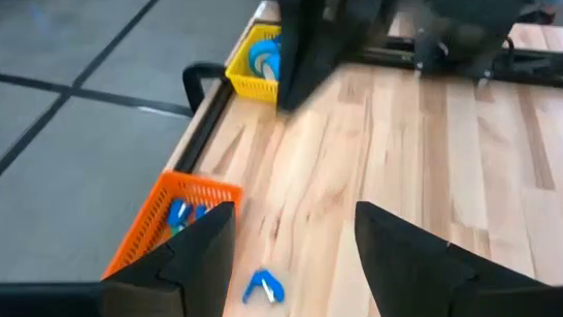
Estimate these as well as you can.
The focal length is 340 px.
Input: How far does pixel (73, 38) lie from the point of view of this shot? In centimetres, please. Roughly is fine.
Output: About 226 cm
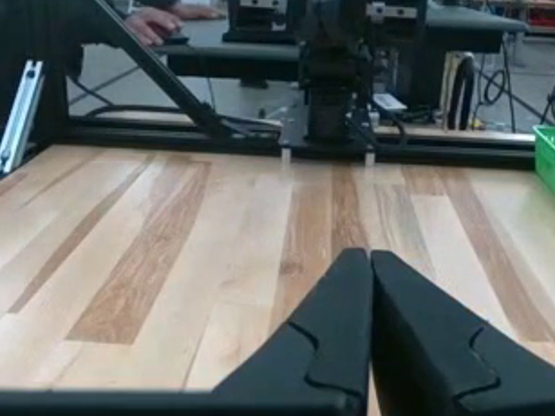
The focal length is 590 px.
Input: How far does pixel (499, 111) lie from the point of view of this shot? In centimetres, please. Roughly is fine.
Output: About 424 cm
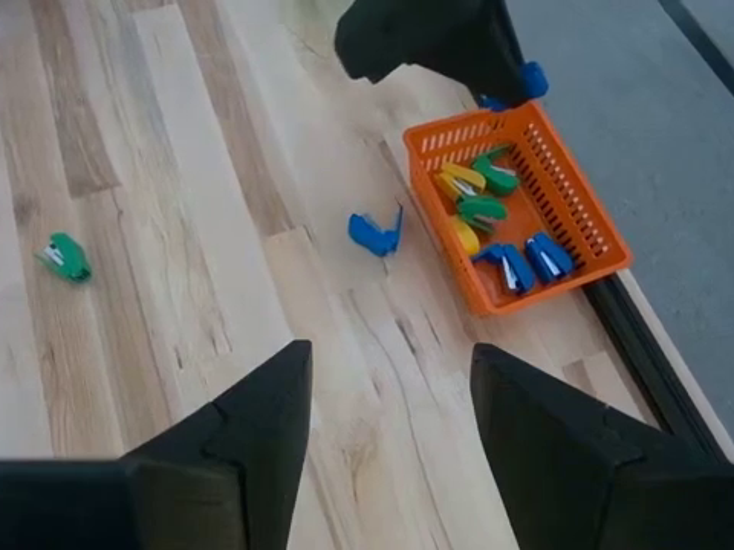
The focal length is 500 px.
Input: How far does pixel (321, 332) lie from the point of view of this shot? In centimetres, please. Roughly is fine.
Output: About 37 cm
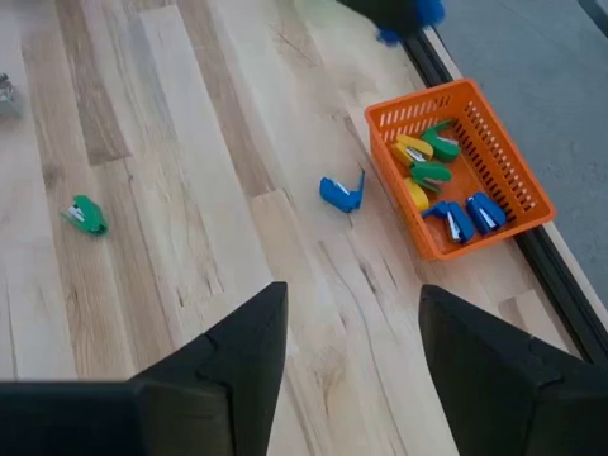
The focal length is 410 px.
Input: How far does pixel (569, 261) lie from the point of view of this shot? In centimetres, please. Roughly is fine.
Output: About 37 cm
